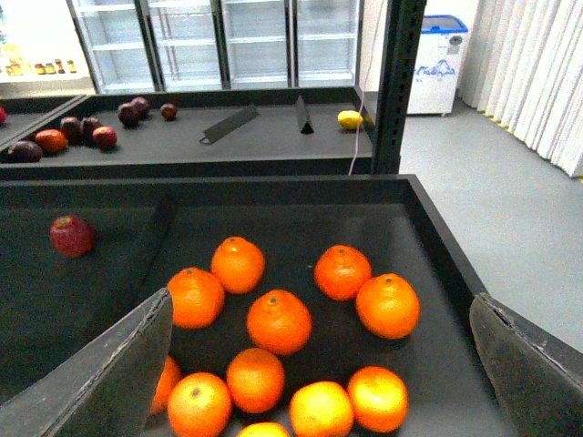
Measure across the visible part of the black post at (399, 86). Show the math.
Physical size ≈ 6.7 cm
Edge pixels: (380, 83), (410, 88)
Size in pixels = √((410 - 380)² + (88 - 83)²) = 30 px
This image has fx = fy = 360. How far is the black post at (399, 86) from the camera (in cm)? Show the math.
Distance from the camera = focal length × physical size / size in pixels = 360 × 6.7 / 30 = 80.4 cm
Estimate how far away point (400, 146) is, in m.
0.885
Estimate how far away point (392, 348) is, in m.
0.552
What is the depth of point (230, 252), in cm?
62.9
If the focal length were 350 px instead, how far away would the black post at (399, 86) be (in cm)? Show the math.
Distance from the camera = focal length × physical size / size in pixels = 350 × 6.7 / 30 = 78.2 cm
